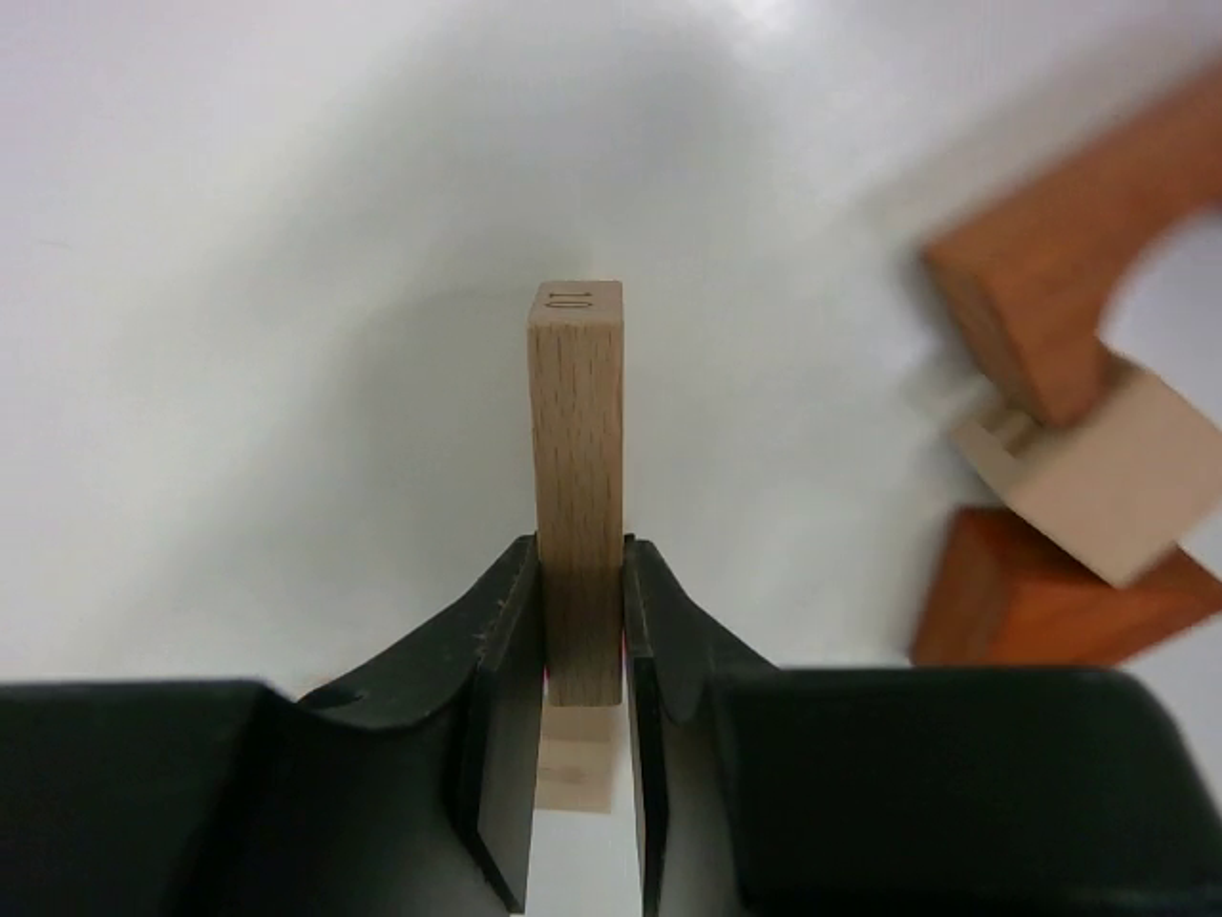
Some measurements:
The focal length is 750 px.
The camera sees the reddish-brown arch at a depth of 0.109 m.
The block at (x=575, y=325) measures 0.013 m across.
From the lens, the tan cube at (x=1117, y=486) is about 0.122 m away.
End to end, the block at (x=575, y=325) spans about 0.076 m.
